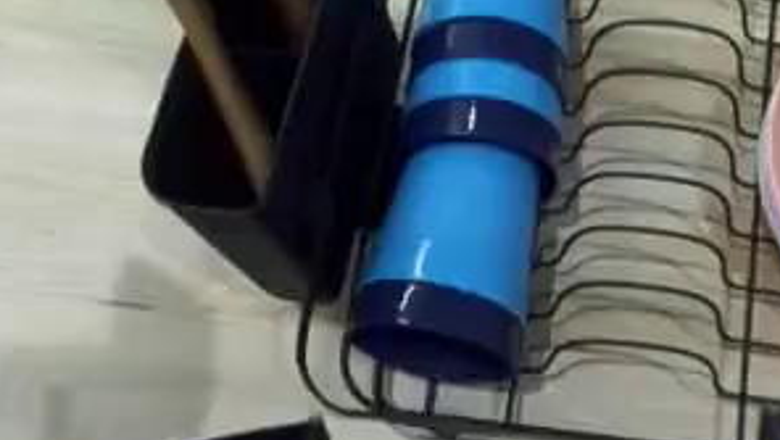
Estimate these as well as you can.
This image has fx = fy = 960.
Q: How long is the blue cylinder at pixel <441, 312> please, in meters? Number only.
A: 0.110
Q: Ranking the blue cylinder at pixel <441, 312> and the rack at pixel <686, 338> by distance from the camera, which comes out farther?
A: rack
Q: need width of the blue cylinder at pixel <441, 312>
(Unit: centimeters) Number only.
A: 6.7
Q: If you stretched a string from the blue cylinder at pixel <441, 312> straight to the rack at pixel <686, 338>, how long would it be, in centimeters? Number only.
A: 14.9
